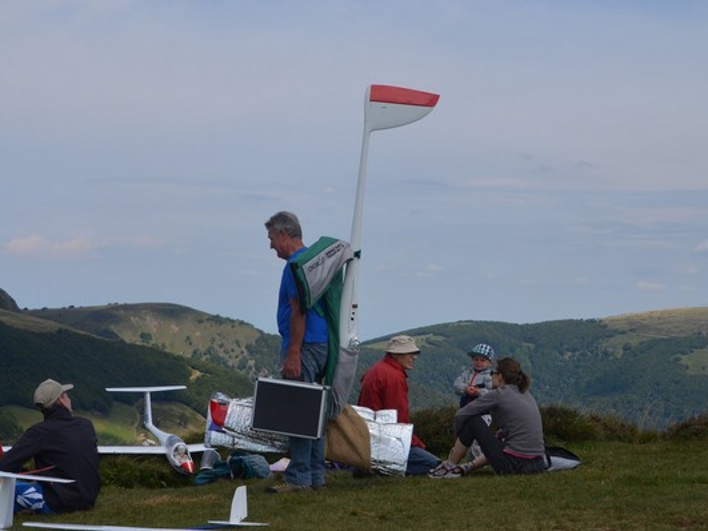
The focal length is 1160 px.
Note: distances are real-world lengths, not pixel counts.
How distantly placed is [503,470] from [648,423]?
508cm

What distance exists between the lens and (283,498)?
29.8ft

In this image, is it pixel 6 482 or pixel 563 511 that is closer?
pixel 6 482

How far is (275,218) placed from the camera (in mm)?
9592

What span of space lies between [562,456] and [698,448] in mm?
2022

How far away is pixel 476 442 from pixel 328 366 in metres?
1.86

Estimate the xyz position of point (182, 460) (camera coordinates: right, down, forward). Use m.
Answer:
(-2.03, 2.31, 13.71)

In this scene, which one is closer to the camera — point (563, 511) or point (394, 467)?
point (563, 511)

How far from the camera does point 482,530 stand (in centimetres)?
743

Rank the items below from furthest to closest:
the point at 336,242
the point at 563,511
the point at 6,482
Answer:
the point at 336,242 → the point at 563,511 → the point at 6,482

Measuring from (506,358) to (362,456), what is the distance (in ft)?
5.47

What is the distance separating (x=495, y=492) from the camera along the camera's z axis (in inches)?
354

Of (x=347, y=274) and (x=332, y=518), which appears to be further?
(x=347, y=274)

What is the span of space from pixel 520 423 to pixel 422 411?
5353mm

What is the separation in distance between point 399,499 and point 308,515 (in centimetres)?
93

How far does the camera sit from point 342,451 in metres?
9.87

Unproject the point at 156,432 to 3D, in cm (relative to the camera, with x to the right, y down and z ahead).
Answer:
(-280, 237, 1648)

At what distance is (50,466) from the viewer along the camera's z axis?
8.45 m

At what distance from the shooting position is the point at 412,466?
1062cm

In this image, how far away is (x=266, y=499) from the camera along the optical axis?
913 centimetres

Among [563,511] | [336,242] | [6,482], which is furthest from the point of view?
[336,242]

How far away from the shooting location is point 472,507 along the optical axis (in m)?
8.39

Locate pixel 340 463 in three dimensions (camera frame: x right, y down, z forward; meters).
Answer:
(-0.12, 1.84, 10.80)
